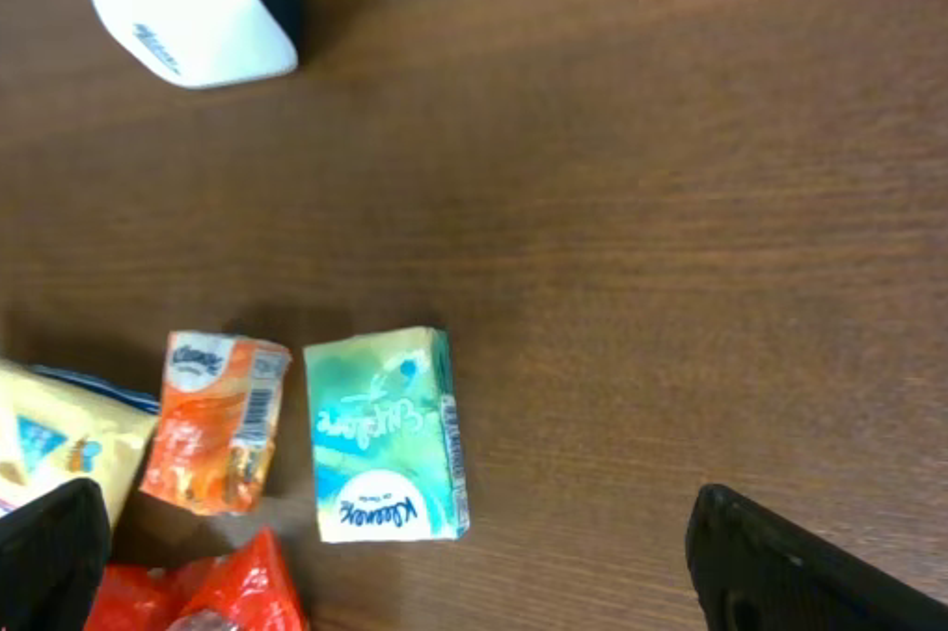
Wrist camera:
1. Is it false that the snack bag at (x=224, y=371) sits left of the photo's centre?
no
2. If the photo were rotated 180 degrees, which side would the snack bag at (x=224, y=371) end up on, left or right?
right
